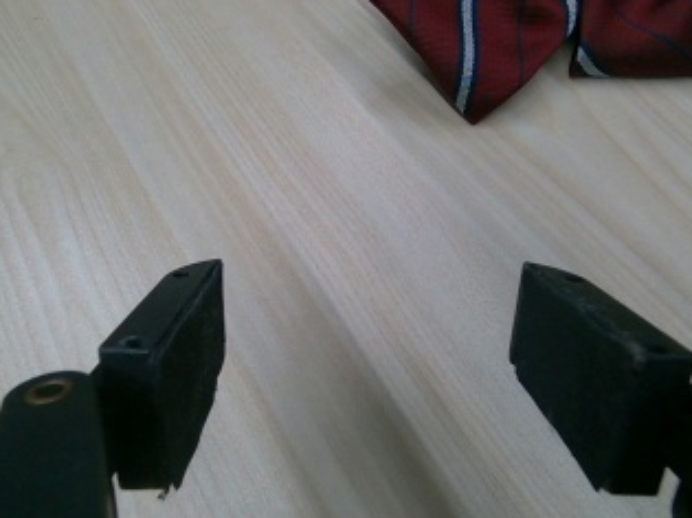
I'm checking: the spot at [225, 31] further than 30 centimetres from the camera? No.
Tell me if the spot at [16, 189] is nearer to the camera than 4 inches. No.
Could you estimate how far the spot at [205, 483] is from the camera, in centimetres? 13.0 centimetres.
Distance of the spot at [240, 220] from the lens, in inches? 6.2 inches.
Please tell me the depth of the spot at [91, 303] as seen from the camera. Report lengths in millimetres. 148 millimetres.
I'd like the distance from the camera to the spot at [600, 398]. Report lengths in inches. 2.9 inches.
